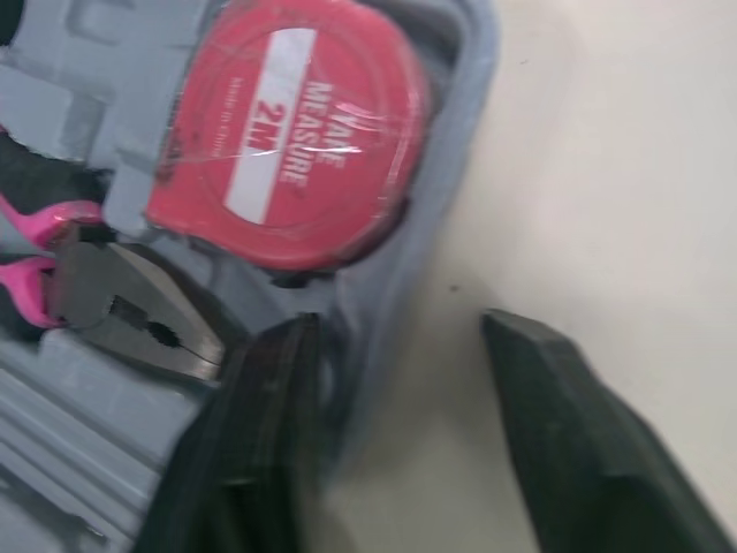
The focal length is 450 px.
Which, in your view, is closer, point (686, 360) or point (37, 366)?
point (686, 360)

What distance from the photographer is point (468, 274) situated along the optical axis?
0.09 m

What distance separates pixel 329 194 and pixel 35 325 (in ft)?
0.31

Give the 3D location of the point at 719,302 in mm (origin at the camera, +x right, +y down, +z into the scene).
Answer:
(67, 5, 85)

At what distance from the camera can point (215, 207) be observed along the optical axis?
9.1 cm

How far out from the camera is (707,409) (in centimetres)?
8.5

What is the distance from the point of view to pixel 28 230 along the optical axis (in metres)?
0.12

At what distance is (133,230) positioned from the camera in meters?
0.11

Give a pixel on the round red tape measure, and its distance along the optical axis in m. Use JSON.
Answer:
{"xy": [287, 149], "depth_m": 0.084}

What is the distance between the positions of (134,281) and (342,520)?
2.81 inches

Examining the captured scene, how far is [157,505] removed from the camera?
0.185ft

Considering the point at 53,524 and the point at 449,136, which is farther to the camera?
the point at 53,524

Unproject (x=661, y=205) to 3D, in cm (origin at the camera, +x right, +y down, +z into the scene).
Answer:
(5.8, -1.4, 8.9)

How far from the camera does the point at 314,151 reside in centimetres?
8.3

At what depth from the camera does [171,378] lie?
104 mm

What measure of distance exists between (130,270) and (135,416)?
35 mm

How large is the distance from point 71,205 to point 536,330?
0.389 ft

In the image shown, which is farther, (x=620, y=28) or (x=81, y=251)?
(x=81, y=251)
